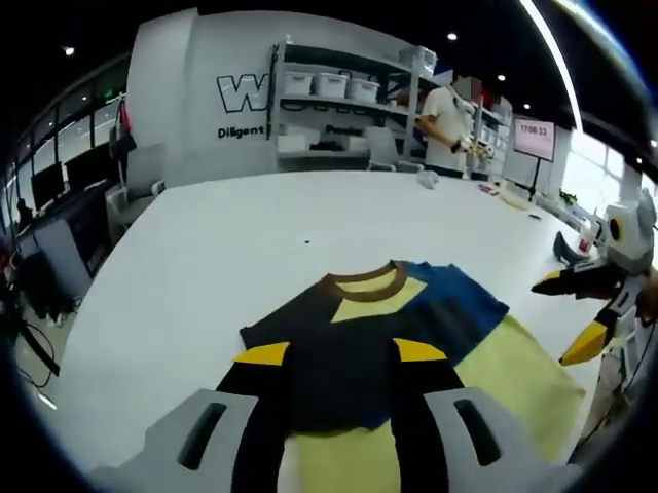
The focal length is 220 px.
nearest to cam (the spot at pixel 381,221|the spot at pixel 284,87)	The spot at pixel 381,221.
depth at the spot at pixel 453,97	115.9 cm.
the spot at pixel 206,127 range from camera	181.5 cm.
the spot at pixel 165,196 z-depth	63.4 cm.
dist the spot at pixel 284,87 to the spot at pixel 453,97	143.3 cm.
farther from lens, the spot at pixel 387,334 or the spot at pixel 281,196	The spot at pixel 281,196.
est. distance the spot at pixel 381,221 to the spot at pixel 206,127	234.0 cm.
